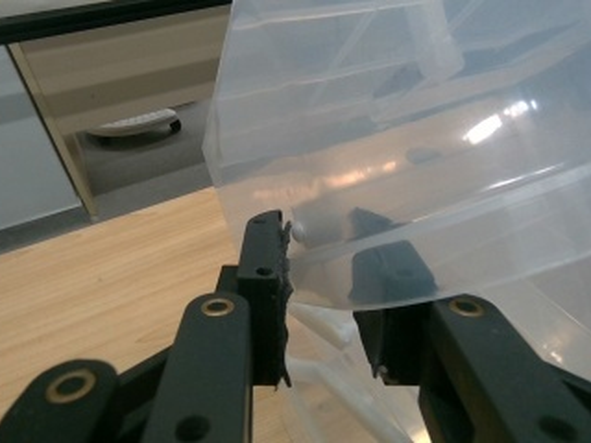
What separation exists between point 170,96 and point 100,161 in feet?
2.017

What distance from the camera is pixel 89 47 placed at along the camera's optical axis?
1.167 m

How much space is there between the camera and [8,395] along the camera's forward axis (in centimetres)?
29.1

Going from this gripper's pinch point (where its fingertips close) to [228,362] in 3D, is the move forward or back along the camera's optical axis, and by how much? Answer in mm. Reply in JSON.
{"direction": "back", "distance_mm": 56}

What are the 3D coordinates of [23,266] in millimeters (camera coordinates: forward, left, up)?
(395, 279, -46)

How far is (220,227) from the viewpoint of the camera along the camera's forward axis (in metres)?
0.432

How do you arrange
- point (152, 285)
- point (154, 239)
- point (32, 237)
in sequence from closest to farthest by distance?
point (152, 285), point (154, 239), point (32, 237)

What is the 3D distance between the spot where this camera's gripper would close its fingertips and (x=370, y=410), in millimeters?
199

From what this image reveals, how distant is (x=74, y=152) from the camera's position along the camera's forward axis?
4.975 feet

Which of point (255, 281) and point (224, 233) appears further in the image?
point (224, 233)

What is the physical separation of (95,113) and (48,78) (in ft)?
0.530

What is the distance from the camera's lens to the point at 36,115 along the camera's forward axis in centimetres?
117.0

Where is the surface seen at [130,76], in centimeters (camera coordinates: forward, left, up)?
(126.7, 53.6, 47.0)

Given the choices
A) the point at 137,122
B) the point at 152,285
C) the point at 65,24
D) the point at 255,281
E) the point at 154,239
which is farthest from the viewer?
the point at 137,122

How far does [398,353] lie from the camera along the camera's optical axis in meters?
0.082

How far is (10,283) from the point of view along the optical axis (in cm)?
37.8

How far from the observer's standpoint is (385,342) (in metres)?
0.082

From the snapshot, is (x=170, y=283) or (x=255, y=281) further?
(x=170, y=283)

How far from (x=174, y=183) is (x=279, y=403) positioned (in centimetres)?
142.8

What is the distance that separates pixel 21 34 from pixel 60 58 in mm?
373

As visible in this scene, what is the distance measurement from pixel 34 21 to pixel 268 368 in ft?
3.330

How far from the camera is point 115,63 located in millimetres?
1226

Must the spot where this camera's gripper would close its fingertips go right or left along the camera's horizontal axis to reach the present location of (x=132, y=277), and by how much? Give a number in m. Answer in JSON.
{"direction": "left", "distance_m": 0.162}

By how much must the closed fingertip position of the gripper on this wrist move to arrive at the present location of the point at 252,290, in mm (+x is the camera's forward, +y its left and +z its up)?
(-36, 12, -6)

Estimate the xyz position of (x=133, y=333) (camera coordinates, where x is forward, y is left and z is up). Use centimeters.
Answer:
(33.1, 13.7, -9.4)

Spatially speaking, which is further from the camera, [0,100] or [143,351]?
[0,100]

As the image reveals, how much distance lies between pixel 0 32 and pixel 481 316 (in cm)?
103.9
